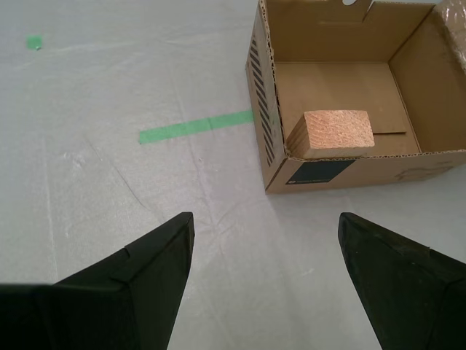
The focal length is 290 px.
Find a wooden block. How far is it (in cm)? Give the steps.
Location: (324, 134)
Opposite edges: (329, 110), (331, 158)
Span in pixels = √((331 − 329)² + (158 − 110)²) = 48 px
Actual span ≈ 4.3 cm
Distance = focal length × actual span ÷ span in pixels = 290 × 4.3 ÷ 48 = 26.0 cm
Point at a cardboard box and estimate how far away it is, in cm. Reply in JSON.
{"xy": [386, 60], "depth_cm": 44.2}
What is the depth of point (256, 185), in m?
0.359
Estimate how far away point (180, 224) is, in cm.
9.2
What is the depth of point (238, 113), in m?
0.394
